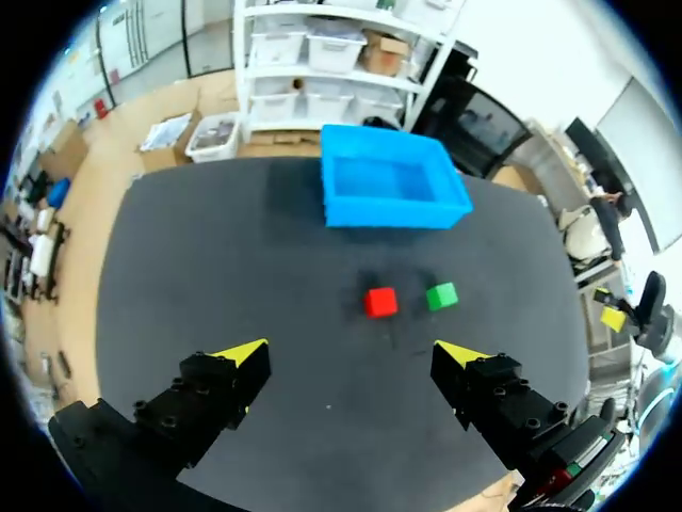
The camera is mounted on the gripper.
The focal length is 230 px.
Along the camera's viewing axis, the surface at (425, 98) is 43.6 in out.
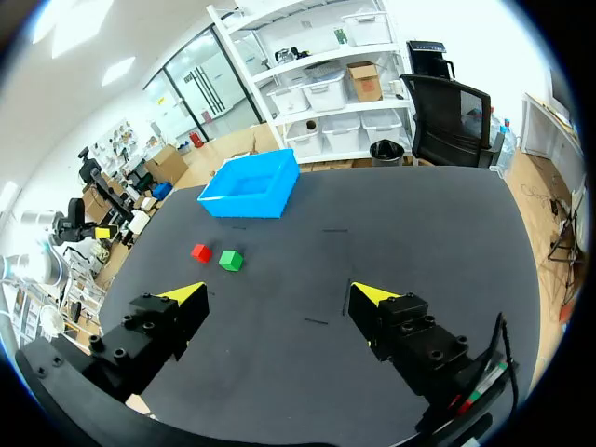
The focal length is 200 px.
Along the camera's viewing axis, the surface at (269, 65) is 48.7 in out.
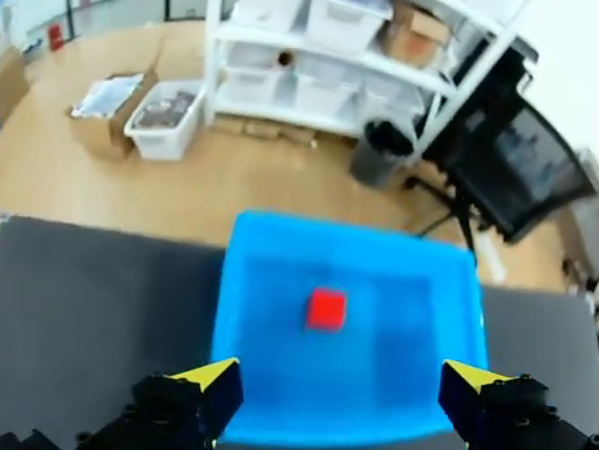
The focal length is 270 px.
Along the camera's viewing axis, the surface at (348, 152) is 56.1 in out.
